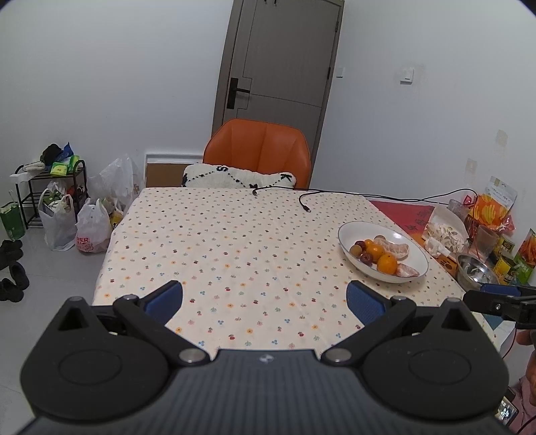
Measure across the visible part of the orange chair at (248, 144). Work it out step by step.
Physical size ≈ 44.2 cm
Opposite edges: (212, 135), (311, 161)
Size in pixels = √((311 - 212)² + (161 - 135)²) = 102 px
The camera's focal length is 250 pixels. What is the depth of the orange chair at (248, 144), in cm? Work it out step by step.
Depth = focal length × physical size / size in pixels = 250 × 44.2 / 102 = 108.3 cm
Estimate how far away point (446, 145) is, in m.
0.873
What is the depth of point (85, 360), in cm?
4.6
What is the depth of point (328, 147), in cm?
182.1
